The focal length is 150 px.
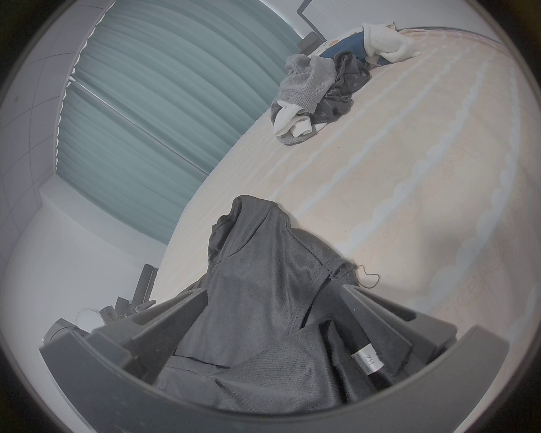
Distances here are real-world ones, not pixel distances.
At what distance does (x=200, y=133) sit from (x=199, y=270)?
1.39m

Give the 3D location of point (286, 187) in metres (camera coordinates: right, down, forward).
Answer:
(0.027, -0.048, 0.241)

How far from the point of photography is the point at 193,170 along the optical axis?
147.9cm

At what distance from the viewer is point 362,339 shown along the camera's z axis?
74mm

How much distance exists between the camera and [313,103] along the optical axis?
0.697 ft

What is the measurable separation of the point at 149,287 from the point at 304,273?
8.103 ft

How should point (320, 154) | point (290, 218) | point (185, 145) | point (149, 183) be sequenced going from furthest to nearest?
point (149, 183), point (185, 145), point (320, 154), point (290, 218)

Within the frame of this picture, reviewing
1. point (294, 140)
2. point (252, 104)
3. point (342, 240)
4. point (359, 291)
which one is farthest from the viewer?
point (252, 104)

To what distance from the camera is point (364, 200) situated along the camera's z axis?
13.1 cm

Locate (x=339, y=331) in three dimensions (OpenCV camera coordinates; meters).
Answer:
(0.053, 0.088, 0.088)

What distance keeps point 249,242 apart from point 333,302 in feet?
0.49

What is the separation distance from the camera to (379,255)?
100mm

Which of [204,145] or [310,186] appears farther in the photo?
[204,145]

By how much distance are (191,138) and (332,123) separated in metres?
1.48

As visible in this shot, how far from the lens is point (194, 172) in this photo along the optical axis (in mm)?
1499

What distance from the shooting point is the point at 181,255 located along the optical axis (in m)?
0.57

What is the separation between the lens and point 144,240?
6.198ft

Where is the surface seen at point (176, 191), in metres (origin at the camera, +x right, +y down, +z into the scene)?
(-1.156, -0.311, 1.609)

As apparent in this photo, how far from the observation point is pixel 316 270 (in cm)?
12.4

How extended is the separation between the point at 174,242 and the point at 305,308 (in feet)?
3.33

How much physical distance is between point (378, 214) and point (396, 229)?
2.2 centimetres

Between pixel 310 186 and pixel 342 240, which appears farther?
pixel 310 186
